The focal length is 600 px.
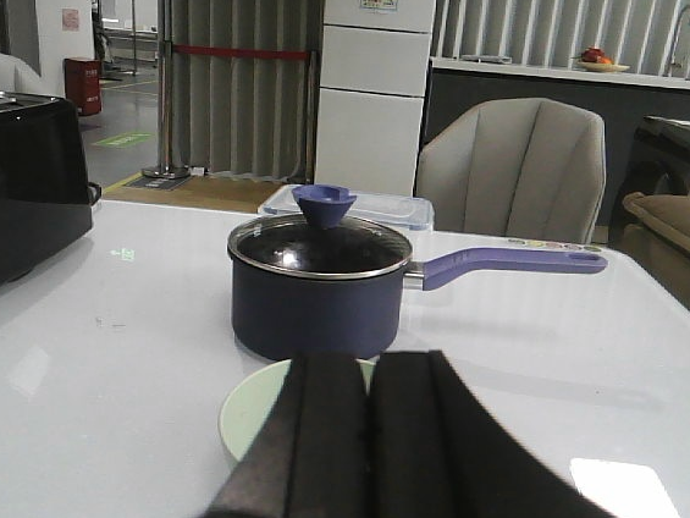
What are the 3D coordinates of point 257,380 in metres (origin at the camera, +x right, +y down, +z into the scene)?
(-0.060, 0.083, 0.417)

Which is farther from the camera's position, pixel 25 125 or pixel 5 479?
pixel 25 125

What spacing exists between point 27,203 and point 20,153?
5.2 centimetres

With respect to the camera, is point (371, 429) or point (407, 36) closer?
point (371, 429)

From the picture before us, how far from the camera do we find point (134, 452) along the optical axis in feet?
1.354

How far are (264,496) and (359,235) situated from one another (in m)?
0.505

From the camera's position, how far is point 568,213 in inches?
56.20

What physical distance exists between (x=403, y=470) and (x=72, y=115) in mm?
709

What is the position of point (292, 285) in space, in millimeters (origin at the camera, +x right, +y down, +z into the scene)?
(-43, 21, 492)

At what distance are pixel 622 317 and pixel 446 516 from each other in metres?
0.675

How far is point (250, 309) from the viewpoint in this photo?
52.6 centimetres

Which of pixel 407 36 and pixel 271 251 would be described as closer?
pixel 271 251

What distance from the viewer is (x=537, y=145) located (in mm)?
1550

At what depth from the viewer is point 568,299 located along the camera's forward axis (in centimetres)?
71.5

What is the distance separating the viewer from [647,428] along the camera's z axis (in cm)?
48.3

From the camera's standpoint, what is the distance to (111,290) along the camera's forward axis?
0.644m

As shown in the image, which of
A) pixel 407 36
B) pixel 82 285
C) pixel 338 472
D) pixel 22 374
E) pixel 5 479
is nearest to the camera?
pixel 338 472

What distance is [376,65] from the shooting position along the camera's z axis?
3.233 m

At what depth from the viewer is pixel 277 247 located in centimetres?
55.3

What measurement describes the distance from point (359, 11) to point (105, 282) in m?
2.852

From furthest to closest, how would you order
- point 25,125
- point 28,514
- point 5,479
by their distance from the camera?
point 25,125 → point 5,479 → point 28,514

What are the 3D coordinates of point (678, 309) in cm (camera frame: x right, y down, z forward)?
(39.4, 6.0, 71.3)

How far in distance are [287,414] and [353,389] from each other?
0.54 inches
